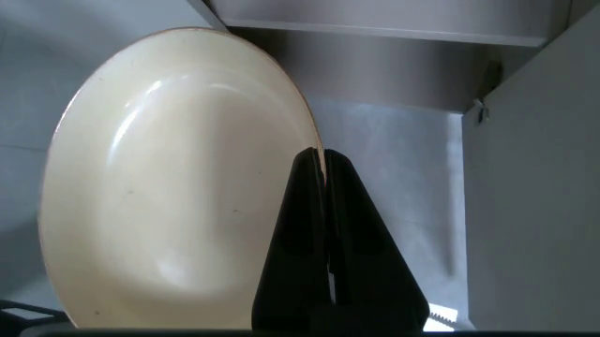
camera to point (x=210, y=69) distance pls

15.3 cm.

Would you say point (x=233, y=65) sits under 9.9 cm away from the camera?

No.

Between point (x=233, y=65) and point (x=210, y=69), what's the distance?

1.5 cm.

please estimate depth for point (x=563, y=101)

25.1 cm.

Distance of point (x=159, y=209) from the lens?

16.2 cm.

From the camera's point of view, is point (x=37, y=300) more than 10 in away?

Yes.

